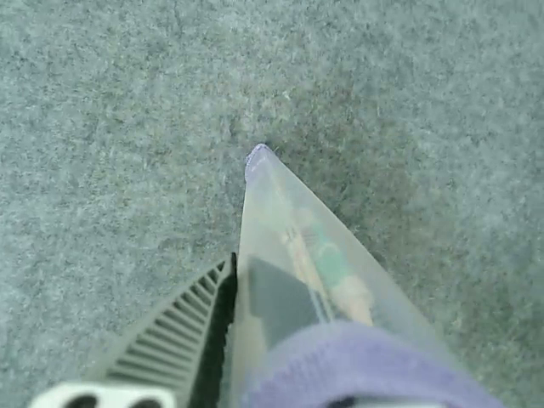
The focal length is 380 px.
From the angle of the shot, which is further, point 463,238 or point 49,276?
point 463,238

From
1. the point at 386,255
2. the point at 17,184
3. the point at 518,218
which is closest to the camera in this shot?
the point at 17,184

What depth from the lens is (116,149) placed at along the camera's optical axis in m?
0.239

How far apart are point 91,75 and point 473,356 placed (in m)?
0.341

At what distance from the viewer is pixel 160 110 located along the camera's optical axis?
0.799 ft

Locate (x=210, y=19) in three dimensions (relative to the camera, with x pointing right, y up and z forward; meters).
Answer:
(-0.039, 0.119, 0.248)

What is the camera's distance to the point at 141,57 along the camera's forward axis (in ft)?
0.787

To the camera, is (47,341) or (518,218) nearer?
(47,341)

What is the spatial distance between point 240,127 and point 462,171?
17.2 centimetres

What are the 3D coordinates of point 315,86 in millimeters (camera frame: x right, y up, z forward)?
(31, 82, 265)

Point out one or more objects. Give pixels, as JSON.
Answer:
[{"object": "pouch", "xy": [290, 239]}]

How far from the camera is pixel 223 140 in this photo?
0.252 metres

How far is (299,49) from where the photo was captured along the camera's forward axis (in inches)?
10.29

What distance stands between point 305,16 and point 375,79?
6.5cm

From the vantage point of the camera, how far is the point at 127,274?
0.792 ft

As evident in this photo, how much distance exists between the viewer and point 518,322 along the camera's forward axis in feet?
1.022

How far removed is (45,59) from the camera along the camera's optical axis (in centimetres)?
22.9

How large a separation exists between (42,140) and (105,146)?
0.036m
